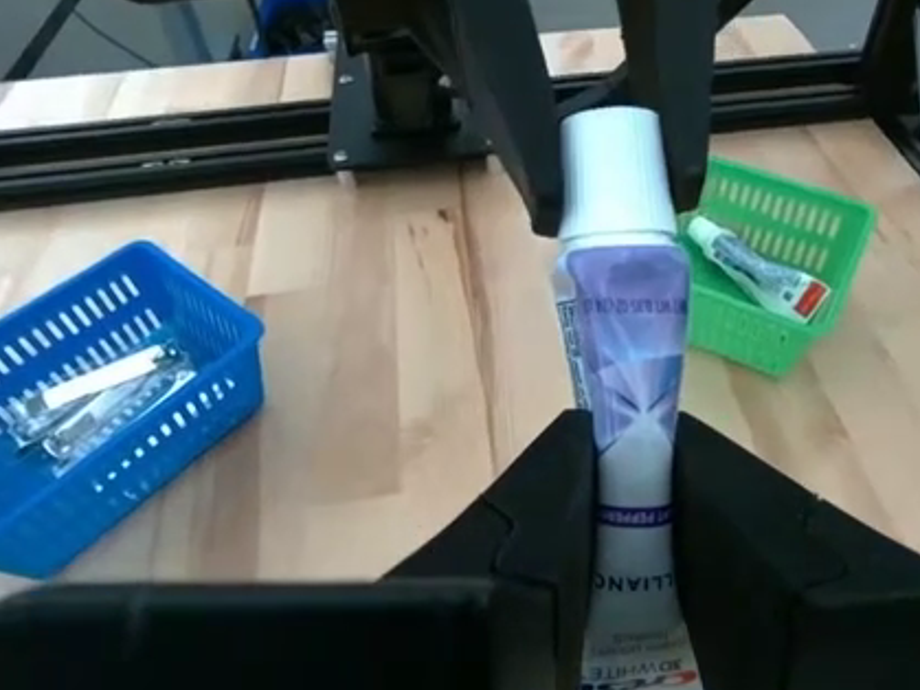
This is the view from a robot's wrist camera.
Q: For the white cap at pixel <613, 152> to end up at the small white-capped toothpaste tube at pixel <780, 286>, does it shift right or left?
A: right
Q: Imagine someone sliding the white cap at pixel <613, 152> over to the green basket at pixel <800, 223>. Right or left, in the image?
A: right
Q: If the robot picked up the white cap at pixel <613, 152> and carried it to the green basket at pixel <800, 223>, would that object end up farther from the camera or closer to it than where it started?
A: farther
